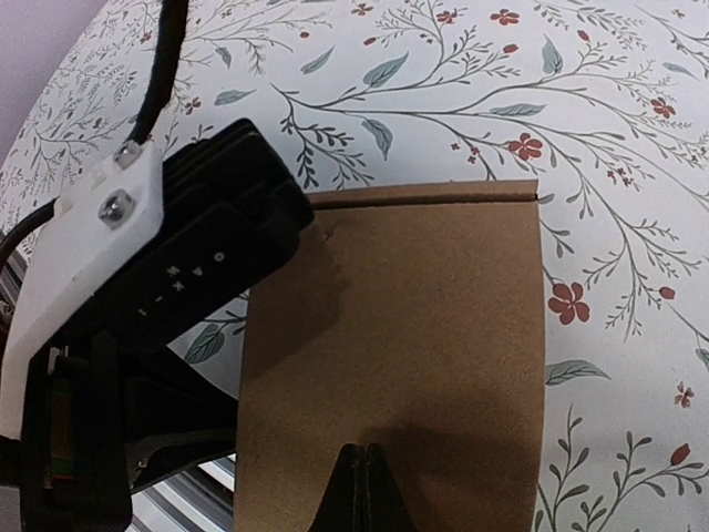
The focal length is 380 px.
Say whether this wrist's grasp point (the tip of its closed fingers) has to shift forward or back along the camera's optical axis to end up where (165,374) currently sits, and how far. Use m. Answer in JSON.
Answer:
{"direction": "forward", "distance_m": 0.018}

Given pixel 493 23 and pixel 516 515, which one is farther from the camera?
pixel 493 23

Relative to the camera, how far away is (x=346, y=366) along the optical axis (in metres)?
0.104

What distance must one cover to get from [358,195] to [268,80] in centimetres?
14.9

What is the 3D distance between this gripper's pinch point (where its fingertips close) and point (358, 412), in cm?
1.3

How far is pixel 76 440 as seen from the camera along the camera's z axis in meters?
0.069

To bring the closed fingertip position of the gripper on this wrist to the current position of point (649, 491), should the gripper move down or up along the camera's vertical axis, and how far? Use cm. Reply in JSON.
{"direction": "down", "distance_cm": 4.2}

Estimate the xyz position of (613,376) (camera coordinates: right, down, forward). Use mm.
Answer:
(103, 45, 123)

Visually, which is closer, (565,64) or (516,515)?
(516,515)

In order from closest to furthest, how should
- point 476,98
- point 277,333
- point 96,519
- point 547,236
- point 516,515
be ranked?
1. point 96,519
2. point 516,515
3. point 277,333
4. point 547,236
5. point 476,98

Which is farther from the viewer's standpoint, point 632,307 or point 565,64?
point 565,64

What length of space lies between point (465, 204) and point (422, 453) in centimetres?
7.1

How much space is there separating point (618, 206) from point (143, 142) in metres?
0.179

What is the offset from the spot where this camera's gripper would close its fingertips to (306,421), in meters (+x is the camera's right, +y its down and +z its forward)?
(-0.016, -0.007, 0.009)

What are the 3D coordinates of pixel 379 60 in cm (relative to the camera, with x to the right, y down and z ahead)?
(1.3, -11.6, 19.5)

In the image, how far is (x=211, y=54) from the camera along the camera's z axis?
0.244m

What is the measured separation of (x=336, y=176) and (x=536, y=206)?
0.345 ft

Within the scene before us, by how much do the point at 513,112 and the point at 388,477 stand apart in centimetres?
16.6

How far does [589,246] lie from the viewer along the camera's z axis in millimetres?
139

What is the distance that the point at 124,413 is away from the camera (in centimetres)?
8.7

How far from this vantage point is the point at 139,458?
0.091m

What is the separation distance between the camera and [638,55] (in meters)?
0.151

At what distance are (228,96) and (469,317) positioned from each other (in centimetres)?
20.9

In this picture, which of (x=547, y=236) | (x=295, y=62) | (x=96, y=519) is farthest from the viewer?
(x=295, y=62)

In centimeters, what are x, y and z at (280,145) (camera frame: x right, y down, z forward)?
(-4.1, -6.4, 19.7)

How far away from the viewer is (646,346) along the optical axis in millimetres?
121

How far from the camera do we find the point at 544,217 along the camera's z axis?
148 mm
